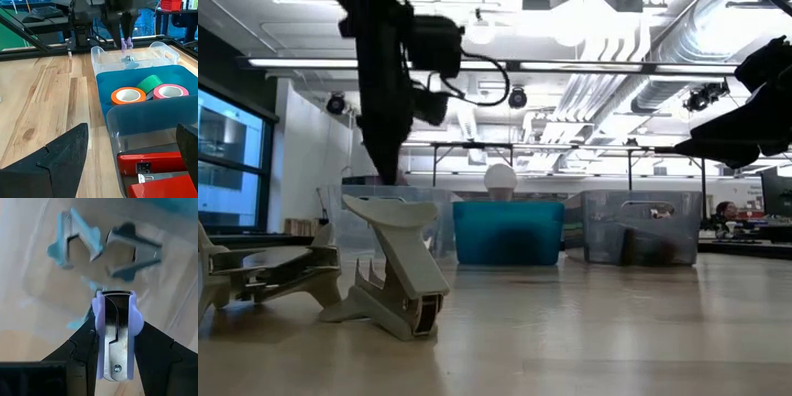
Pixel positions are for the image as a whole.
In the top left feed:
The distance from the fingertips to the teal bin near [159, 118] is 179 mm.
